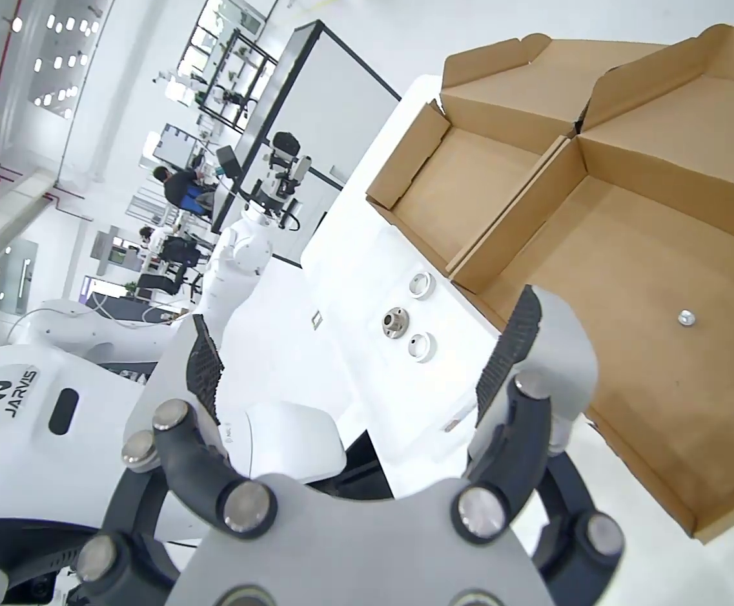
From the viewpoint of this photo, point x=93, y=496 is 0.35 meters away.
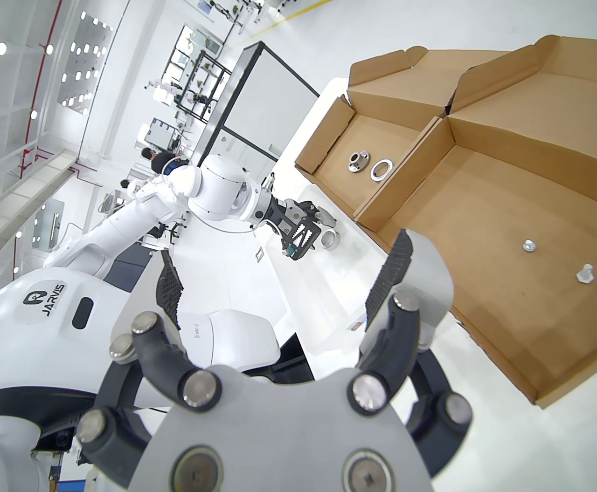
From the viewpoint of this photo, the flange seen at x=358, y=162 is 0.52 meters away.
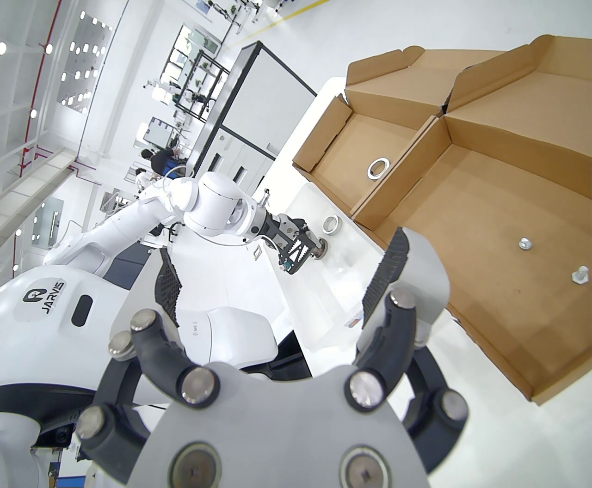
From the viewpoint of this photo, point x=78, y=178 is 5.07 meters away.
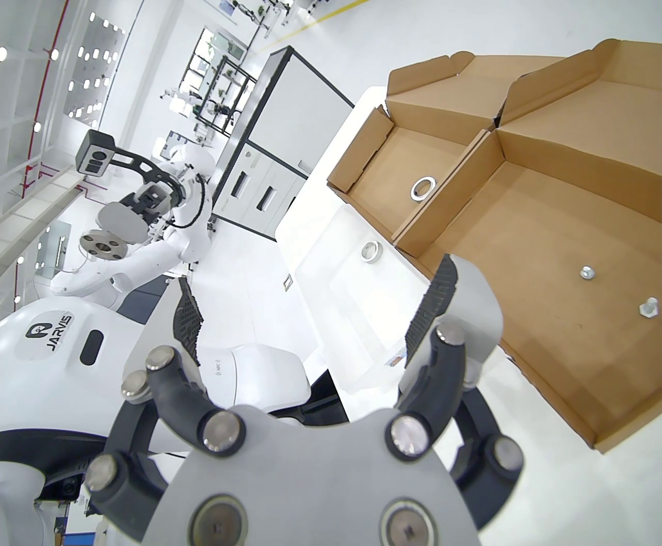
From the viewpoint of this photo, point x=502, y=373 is 0.29 meters away.
